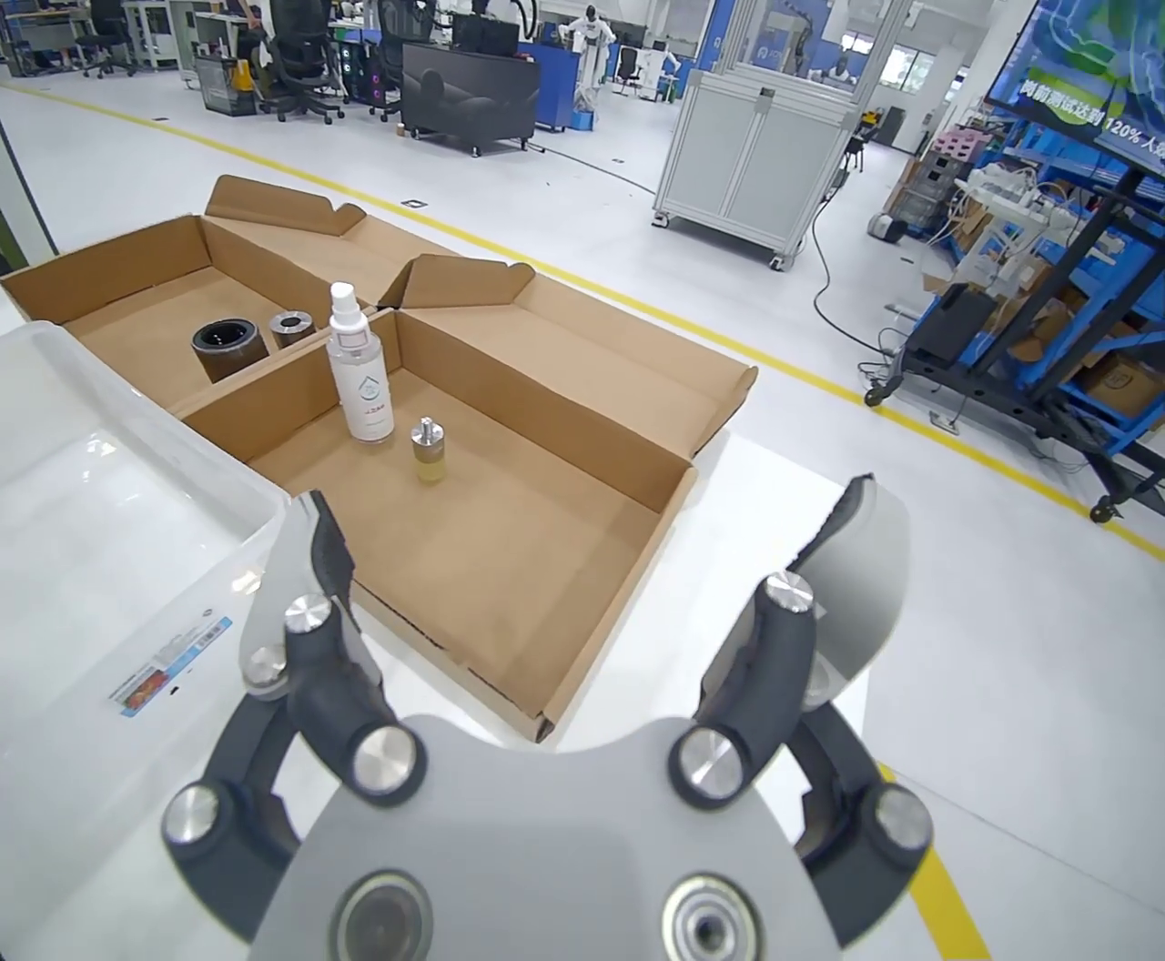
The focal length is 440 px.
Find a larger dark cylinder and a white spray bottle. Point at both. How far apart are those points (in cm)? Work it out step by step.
Larger dark cylinder: at (223, 348), depth ≈ 35.0 cm
White spray bottle: at (359, 372), depth ≈ 34.1 cm
Difference in the image plane ≈ 12.1 cm
Depth difference = 35.0 − 34.1 = 0.9 cm
Total distance = √(difference in the image plane² + depth difference²) = √(12.1² + 0.9²) = 12.1 cm
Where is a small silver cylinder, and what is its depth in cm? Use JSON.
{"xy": [291, 328], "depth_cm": 41.0}
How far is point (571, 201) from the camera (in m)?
3.037
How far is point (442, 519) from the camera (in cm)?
35.7
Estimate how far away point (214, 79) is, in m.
3.246
